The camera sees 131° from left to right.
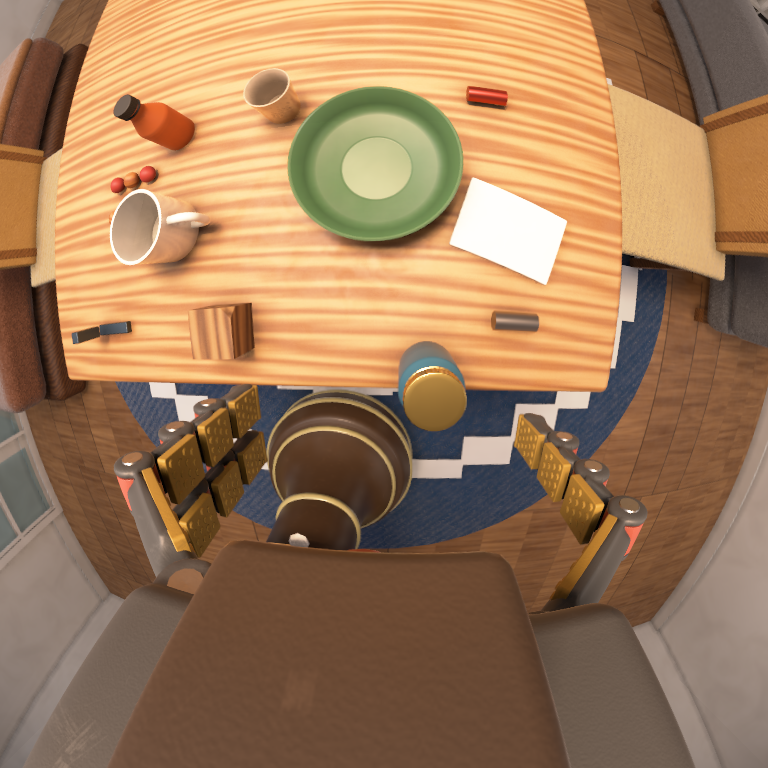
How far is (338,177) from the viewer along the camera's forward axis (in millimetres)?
339

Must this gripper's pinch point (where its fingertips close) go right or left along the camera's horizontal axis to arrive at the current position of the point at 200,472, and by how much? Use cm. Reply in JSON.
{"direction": "left", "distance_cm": 7.0}

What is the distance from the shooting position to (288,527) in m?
0.723

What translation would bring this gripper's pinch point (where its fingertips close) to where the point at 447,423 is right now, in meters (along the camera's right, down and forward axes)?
(0.056, 0.014, 0.137)

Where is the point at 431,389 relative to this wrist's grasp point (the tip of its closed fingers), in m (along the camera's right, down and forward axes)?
(0.040, -0.017, 0.128)

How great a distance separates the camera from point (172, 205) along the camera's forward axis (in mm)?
306

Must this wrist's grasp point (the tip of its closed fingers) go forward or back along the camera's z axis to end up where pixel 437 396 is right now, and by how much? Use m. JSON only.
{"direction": "forward", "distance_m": 0.130}

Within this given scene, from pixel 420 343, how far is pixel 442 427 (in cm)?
12.2

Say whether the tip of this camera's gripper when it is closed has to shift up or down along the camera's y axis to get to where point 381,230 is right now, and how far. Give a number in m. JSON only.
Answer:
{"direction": "up", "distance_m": 0.190}

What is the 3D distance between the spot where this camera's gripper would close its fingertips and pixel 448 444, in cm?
114.1

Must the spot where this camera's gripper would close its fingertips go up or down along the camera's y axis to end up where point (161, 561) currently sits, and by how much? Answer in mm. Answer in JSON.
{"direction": "down", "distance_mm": 17}

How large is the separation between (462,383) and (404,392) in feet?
0.199

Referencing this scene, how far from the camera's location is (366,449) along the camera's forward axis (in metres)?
1.036

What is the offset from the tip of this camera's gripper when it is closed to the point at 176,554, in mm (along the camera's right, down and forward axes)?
(-48, 16, -109)

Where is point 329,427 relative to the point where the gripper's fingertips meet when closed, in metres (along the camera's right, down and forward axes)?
(-0.172, 0.113, 0.863)

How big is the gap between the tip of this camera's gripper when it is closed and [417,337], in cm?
25.2

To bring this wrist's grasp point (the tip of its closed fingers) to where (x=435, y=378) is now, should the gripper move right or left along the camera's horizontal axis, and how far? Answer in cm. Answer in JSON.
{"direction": "right", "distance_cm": 4.3}

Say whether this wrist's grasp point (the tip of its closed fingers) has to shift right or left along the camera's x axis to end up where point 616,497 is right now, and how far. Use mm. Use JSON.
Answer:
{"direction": "right", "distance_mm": 75}

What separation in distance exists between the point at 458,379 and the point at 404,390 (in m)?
0.051

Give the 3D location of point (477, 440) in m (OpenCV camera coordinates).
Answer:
(0.357, 0.216, 1.239)
